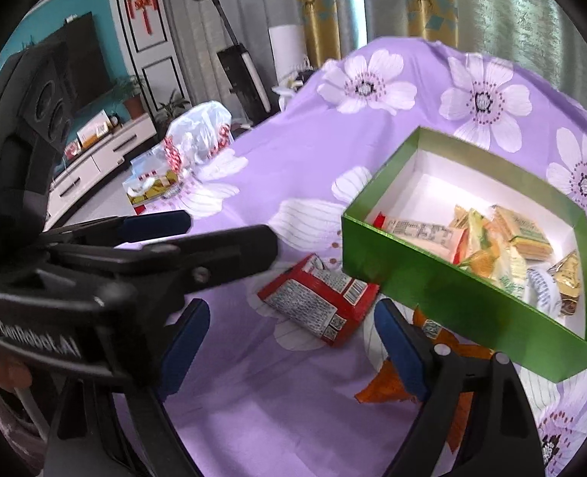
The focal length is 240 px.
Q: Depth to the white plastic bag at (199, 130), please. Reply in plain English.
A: I'd estimate 24.8 inches.
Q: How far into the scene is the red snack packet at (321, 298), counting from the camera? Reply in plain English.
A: 6.8 inches, roughly.
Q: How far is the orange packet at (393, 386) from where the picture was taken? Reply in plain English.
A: About 4.2 inches from the camera.
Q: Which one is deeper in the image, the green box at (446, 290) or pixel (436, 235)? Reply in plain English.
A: That would be pixel (436, 235).
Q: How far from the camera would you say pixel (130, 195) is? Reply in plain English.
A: It's about 24.0 inches away.
